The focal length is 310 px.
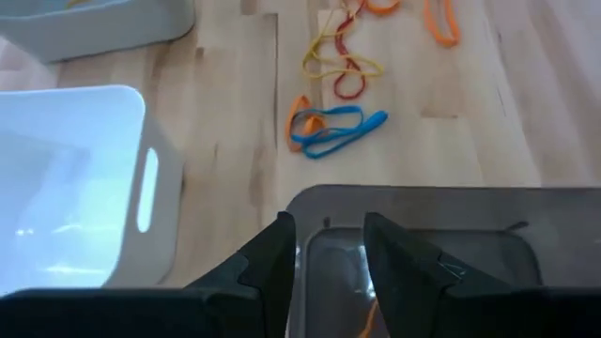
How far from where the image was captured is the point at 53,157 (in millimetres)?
274

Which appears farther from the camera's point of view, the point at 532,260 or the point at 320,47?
the point at 320,47

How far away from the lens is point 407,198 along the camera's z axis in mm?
185

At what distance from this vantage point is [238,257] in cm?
7.1

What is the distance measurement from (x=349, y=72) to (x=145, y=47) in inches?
8.73

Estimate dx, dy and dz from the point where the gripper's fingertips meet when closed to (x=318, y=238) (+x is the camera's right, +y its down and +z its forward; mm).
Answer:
(2, 33, 133)

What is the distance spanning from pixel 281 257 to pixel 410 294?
0.103 feet

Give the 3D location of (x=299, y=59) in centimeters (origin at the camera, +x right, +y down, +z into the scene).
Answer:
(-0.4, -11.5, 31.0)

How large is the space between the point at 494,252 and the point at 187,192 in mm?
254

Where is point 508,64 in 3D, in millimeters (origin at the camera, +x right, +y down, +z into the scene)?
(201, -106, 295)

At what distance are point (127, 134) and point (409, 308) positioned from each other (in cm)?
26.4

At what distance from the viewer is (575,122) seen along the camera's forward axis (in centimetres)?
26.9

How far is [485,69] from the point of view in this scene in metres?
0.294

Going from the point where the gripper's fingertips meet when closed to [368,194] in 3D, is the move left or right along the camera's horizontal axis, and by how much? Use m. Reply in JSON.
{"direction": "right", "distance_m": 0.028}

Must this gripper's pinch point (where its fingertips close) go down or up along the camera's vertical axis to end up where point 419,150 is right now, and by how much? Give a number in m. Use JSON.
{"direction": "up", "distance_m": 0.038}

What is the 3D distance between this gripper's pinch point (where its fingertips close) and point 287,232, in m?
0.026

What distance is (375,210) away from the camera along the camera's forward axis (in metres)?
0.209

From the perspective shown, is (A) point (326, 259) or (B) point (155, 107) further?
(B) point (155, 107)

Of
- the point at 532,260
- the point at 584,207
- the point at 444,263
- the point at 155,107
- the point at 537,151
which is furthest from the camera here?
the point at 155,107

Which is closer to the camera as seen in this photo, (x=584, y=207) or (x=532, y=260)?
(x=584, y=207)

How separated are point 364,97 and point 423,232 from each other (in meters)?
0.134

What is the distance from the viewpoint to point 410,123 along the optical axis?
277 millimetres

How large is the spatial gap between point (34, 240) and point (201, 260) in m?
0.143

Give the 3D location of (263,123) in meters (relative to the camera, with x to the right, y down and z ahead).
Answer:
(-0.037, -0.045, 0.285)

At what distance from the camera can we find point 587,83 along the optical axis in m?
0.283

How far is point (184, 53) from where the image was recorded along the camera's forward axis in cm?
32.1

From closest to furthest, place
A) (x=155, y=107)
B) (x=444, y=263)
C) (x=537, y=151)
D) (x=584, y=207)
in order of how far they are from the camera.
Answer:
(x=444, y=263), (x=584, y=207), (x=537, y=151), (x=155, y=107)
